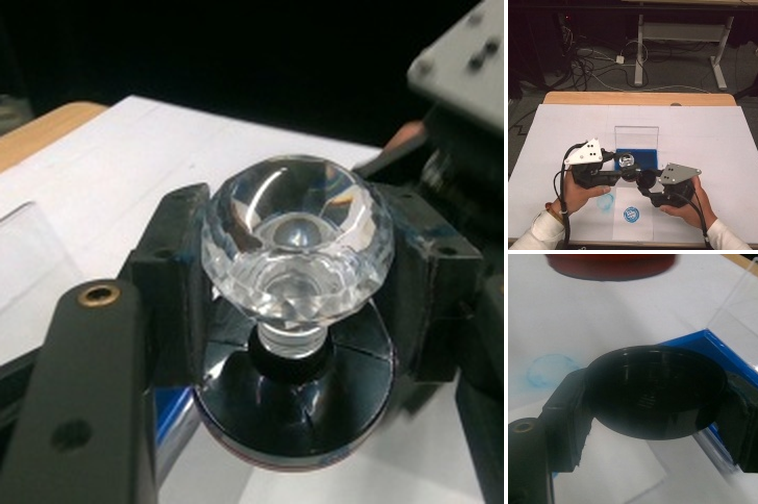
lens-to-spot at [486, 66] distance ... 13.4 cm
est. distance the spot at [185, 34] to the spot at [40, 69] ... 54.6 cm
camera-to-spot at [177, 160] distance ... 48.7 cm
